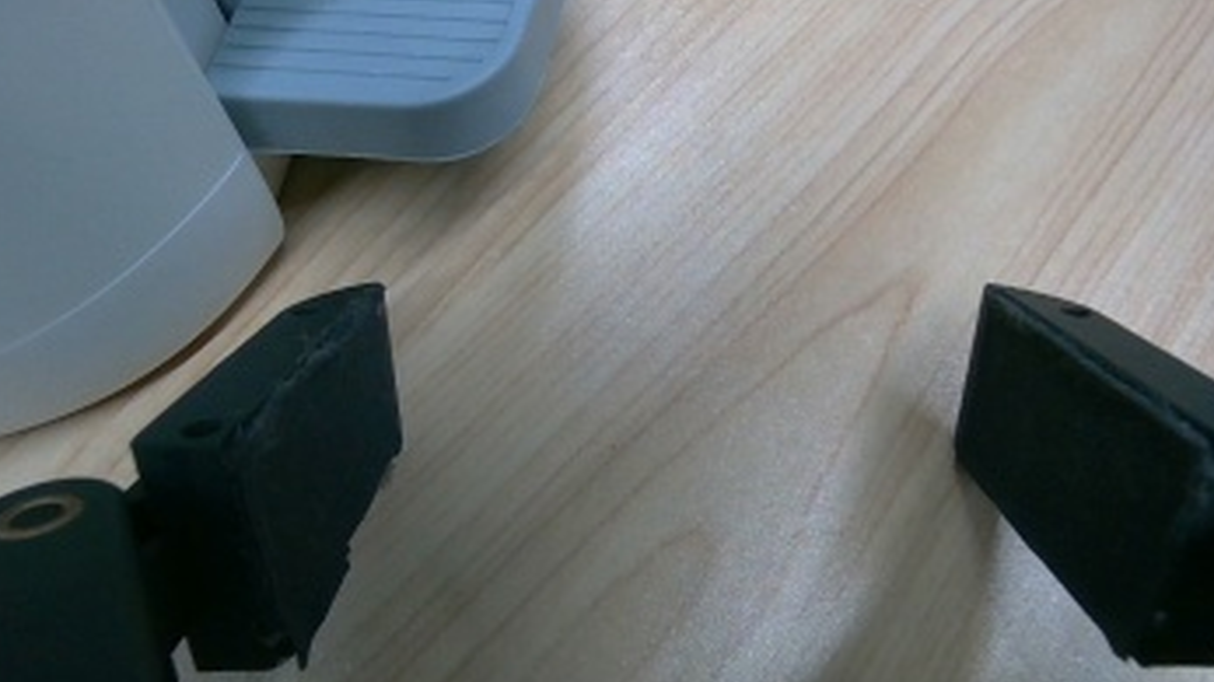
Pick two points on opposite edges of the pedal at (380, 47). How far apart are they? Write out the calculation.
Actual span ≈ 4.1 cm
Opposite edges: (218, 47), (554, 47)
Apparent span = 554 - 218 = 336 px
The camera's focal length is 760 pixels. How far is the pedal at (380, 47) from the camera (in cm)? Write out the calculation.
Distance = focal length × actual span / apparent span = 760 × 4.1 / 336 = 9.3 cm
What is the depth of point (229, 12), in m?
0.10
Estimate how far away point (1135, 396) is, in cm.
6.5
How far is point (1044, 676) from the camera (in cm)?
9.2
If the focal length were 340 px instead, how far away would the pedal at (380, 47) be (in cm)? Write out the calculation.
Distance = focal length × actual span / apparent span = 340 × 4.1 / 336 = 4.1 cm
